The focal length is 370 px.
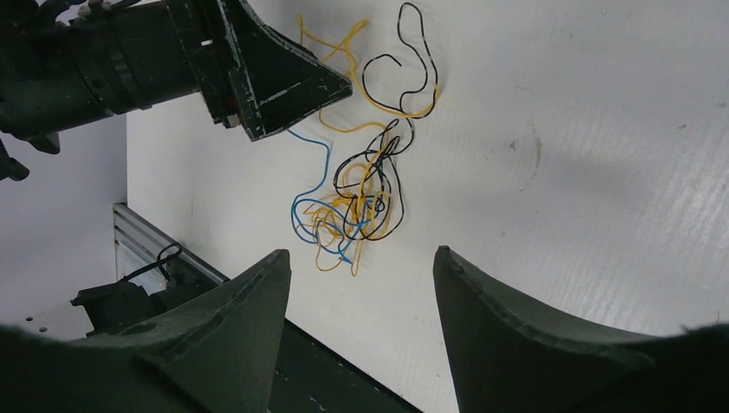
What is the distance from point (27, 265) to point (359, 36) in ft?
2.177

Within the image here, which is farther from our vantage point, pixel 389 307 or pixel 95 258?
pixel 95 258

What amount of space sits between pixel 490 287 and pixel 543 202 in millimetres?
164

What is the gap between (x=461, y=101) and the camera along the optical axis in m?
0.261

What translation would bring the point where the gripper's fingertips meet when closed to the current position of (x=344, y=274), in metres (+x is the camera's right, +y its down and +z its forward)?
(-0.018, 0.042, 0.200)

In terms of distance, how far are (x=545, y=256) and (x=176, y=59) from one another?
260 millimetres

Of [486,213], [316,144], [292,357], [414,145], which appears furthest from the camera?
[292,357]

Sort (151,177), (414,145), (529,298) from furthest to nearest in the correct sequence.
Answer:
(151,177) → (414,145) → (529,298)

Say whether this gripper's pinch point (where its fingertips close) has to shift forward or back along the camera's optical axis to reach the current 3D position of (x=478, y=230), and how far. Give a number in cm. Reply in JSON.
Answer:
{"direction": "forward", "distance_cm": 11.7}

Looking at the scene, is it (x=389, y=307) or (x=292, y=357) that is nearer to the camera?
(x=389, y=307)

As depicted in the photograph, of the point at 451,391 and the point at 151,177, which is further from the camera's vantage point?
the point at 151,177

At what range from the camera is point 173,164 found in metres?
0.517

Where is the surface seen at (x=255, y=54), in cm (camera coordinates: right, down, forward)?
(-6.6, -9.4, 22.4)

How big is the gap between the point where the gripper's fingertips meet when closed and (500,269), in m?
0.149

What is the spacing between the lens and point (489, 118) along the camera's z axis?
0.251 metres

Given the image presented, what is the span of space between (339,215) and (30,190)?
1.798 feet

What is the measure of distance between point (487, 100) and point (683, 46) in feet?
0.334

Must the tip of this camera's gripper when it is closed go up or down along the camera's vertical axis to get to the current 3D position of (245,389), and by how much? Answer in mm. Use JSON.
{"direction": "down", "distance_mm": 27}

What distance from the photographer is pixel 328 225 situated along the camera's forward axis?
35.3cm

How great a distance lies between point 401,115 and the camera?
11.47 inches

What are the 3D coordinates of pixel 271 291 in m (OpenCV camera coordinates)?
(-0.030, 0.026, 0.117)

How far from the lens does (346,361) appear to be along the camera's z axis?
0.368 meters

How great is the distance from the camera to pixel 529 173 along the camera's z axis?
0.790 feet

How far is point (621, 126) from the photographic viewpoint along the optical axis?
20.8 cm

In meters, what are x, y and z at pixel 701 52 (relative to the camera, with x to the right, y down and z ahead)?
(0.169, -0.079, 0.185)

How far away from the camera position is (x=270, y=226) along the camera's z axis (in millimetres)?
407

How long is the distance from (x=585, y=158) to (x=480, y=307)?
17.5cm
